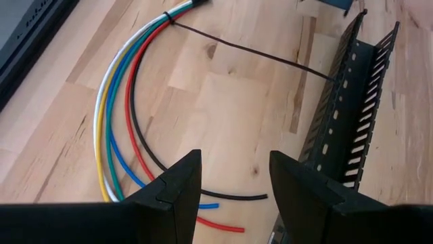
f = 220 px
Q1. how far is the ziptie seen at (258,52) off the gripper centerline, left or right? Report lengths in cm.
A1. Right 4.6 cm.

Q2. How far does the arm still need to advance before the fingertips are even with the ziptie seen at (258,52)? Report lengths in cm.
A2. 23.0 cm.

